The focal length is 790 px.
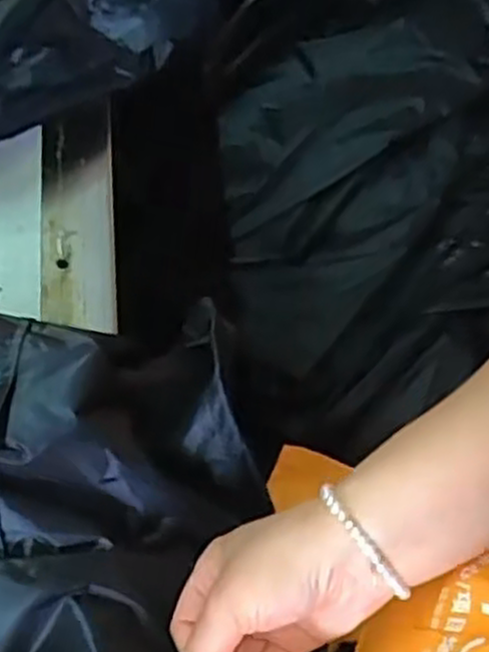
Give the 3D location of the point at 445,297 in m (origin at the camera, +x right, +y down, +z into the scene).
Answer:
(0.191, -0.021, 0.841)

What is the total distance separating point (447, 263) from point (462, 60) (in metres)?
0.223

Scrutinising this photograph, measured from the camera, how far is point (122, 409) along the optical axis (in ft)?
1.378

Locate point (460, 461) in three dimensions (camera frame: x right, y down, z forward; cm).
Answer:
(8.5, 5.6, 33.3)

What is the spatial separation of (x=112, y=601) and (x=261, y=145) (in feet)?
2.276

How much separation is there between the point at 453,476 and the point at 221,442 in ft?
0.478

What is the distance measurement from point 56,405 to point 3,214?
0.709ft

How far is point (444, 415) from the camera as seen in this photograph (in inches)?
13.56

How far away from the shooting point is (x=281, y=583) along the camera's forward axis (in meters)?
0.324

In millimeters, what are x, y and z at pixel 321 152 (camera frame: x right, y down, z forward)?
(77, -182, 950)

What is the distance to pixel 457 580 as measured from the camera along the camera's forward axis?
0.347 meters

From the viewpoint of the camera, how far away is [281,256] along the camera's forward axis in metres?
0.903

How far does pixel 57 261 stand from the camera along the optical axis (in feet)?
1.777

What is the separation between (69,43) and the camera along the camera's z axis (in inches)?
22.94

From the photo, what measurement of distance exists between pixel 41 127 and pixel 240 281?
0.342 m

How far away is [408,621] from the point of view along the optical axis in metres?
0.359

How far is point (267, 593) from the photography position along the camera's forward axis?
0.324m
